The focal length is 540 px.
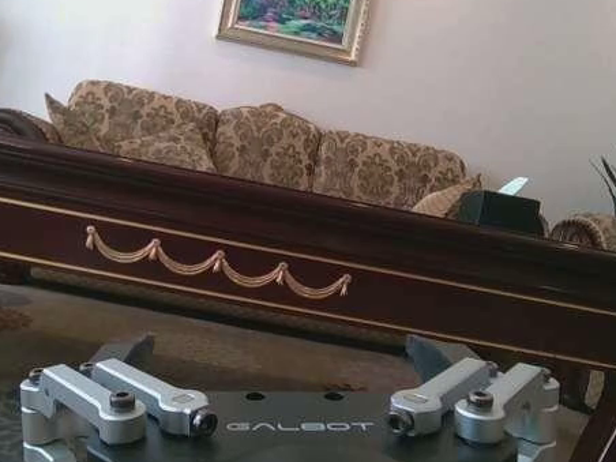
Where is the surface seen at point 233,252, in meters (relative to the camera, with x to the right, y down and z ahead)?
(-0.126, 0.037, 0.897)

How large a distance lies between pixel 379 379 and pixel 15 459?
1.175 metres

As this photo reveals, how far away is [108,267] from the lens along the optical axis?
2.878 feet

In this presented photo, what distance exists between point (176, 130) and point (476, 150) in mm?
1680

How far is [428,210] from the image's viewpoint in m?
2.371

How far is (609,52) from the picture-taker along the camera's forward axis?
3.173 meters

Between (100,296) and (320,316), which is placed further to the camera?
(100,296)

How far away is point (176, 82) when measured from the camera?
2.899 m

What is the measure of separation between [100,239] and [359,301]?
452 millimetres

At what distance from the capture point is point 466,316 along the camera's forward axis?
95.1cm

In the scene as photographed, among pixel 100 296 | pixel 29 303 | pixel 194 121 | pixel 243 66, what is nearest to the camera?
pixel 29 303

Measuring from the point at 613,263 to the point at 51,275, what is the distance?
1809 mm

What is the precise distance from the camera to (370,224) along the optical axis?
2.942 ft

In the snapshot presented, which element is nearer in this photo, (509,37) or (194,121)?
(194,121)

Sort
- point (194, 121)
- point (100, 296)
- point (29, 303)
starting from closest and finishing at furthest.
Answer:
point (29, 303) → point (100, 296) → point (194, 121)

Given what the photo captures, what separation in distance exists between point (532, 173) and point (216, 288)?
8.761 feet

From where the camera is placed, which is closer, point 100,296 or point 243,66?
point 100,296

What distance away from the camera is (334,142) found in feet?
8.961

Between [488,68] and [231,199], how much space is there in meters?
2.645

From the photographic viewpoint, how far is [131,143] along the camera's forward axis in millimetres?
2436

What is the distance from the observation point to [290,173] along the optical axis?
2.669 meters

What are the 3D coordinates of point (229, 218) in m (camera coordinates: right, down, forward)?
(-0.132, -0.021, 0.888)

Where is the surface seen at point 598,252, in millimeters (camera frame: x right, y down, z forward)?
(480, 36, 932)
